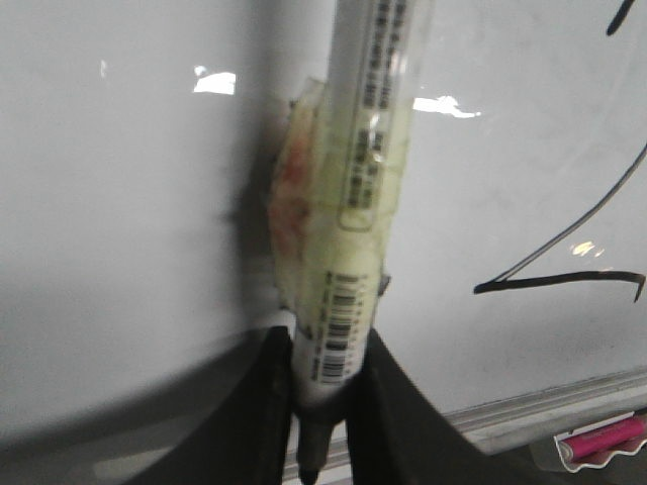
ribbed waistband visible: No
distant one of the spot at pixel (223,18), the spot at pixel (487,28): The spot at pixel (487,28)
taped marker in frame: Yes
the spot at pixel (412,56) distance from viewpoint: 68 mm
